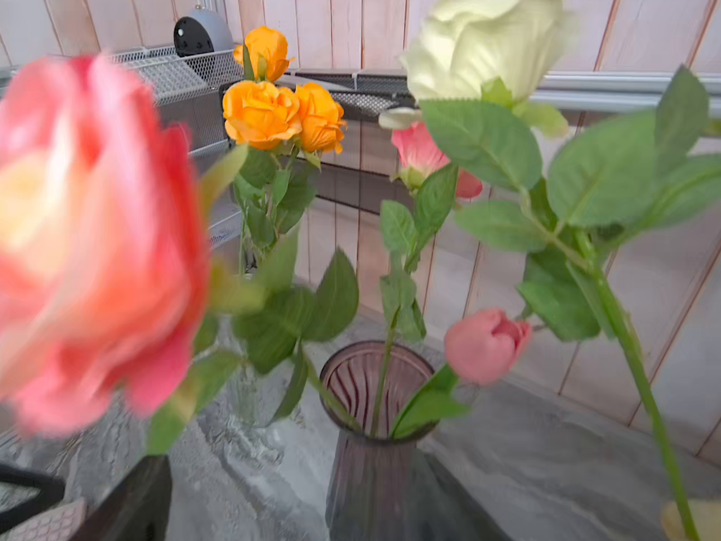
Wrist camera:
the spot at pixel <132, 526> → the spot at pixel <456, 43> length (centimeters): 21.6
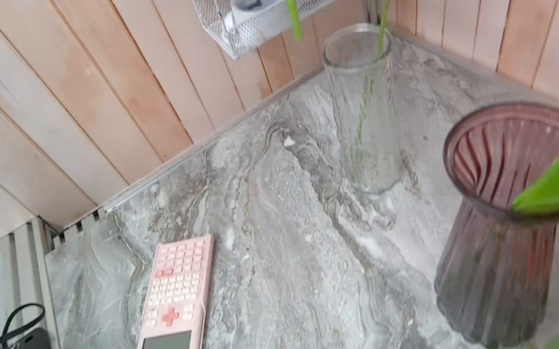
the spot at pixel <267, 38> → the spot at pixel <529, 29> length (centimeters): 40.4
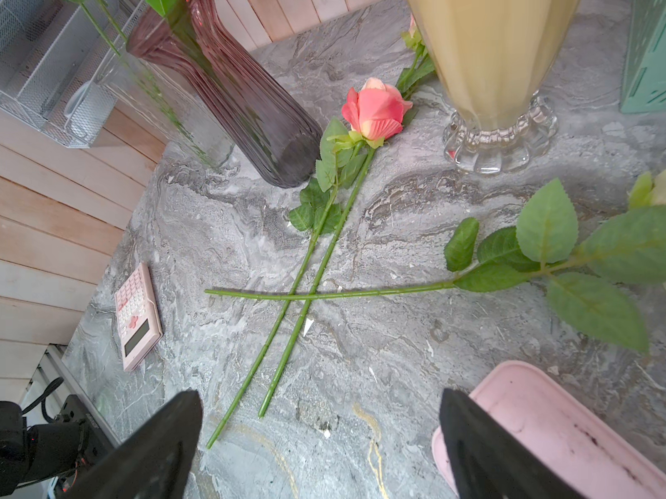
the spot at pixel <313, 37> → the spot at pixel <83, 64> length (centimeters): 47.0
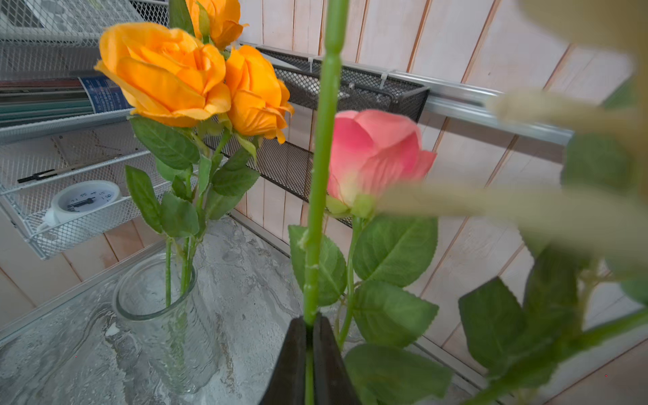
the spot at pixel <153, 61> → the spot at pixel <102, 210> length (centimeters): 34.4
